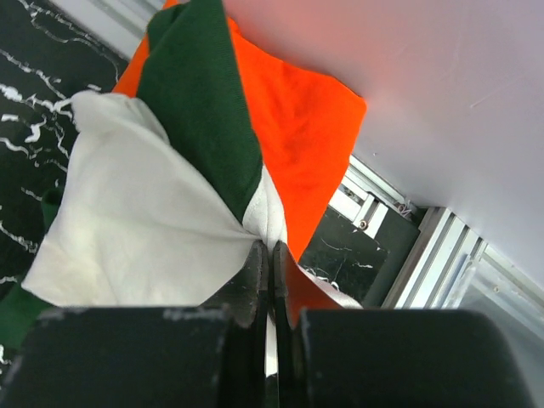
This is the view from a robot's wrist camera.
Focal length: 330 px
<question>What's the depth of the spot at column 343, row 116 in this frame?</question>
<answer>It's roughly 29.4cm from the lens.</answer>
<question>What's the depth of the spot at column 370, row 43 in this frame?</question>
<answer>It's roughly 24.2cm from the lens.</answer>
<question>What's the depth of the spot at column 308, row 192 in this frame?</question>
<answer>It's roughly 29.3cm from the lens.</answer>
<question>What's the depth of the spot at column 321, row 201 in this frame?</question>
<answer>It's roughly 29.9cm from the lens.</answer>
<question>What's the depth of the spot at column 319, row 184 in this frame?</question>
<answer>It's roughly 29.4cm from the lens.</answer>
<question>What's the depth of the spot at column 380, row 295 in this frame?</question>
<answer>It's roughly 40.9cm from the lens.</answer>
